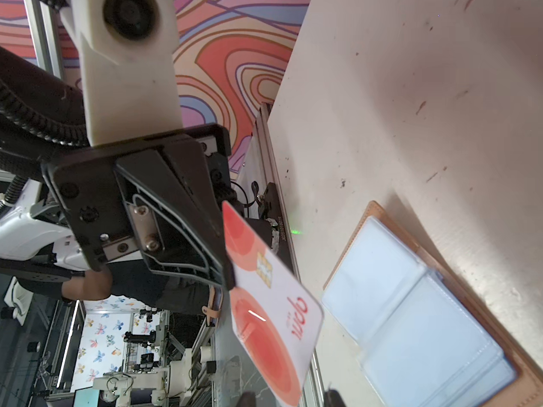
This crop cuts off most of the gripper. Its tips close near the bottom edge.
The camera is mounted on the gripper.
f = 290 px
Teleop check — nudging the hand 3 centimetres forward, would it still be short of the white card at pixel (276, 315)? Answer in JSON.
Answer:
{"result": false}
